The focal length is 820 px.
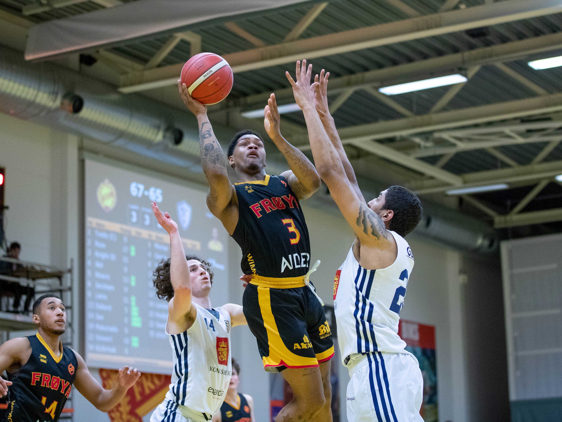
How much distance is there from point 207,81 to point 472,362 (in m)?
19.1

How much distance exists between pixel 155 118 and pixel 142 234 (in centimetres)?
204

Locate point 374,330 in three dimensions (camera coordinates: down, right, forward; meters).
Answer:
(0.66, 0.52, 4.52)

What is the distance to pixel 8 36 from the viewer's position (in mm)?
12786

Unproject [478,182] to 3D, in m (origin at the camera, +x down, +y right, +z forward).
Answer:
(-0.69, 4.67, 19.45)

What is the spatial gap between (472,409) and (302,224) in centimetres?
1861

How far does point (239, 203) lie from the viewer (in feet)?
17.5

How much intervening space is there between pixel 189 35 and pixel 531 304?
12.5 metres

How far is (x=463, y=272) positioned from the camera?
75.9 feet

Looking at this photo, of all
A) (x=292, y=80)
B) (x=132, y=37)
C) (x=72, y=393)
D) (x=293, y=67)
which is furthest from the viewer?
(x=293, y=67)

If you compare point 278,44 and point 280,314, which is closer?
point 280,314

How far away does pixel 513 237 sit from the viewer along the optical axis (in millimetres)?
24132

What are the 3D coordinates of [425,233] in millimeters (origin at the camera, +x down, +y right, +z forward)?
(537, 3533, 20036)

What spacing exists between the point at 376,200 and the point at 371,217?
378 millimetres

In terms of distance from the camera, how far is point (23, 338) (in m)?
6.83

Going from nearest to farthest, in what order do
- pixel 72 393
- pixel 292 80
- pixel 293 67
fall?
1. pixel 292 80
2. pixel 72 393
3. pixel 293 67

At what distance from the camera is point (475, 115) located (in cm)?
1533

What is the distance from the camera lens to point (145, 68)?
1387 centimetres

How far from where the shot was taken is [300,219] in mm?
5447

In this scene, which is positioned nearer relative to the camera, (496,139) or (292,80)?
(292,80)

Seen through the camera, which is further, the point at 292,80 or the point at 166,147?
the point at 166,147

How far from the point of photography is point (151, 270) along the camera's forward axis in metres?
14.4

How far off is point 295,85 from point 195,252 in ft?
33.9
